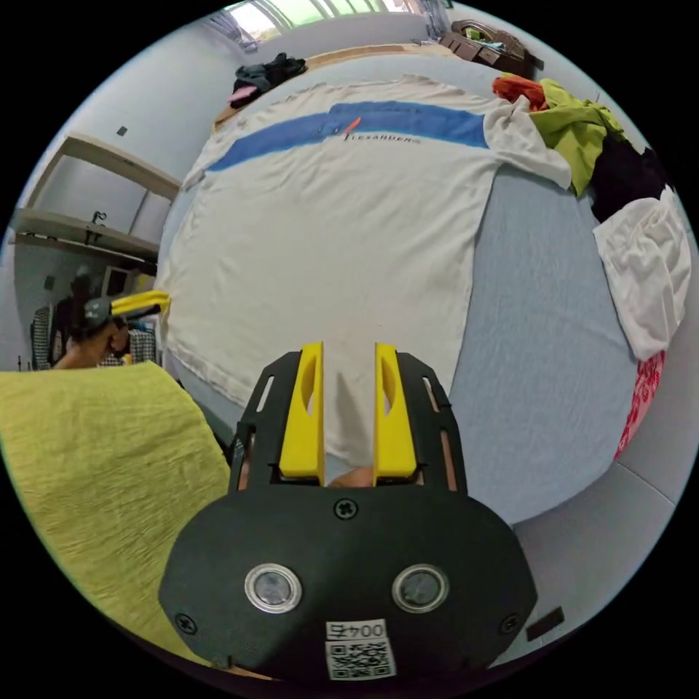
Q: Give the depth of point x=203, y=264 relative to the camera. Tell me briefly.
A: Somewhere near 30.5 centimeters.
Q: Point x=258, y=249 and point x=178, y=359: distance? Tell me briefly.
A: Looks like 27.4 centimeters.
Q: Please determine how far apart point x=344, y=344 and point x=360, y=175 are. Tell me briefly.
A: About 24.9 centimeters apart.
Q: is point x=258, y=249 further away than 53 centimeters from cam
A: No.
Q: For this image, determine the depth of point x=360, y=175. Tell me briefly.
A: Roughly 22.6 centimeters from the viewpoint.
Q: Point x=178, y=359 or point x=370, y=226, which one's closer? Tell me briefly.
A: Should be point x=370, y=226.
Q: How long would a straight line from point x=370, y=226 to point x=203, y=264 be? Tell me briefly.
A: About 31.9 centimeters, straight-line.
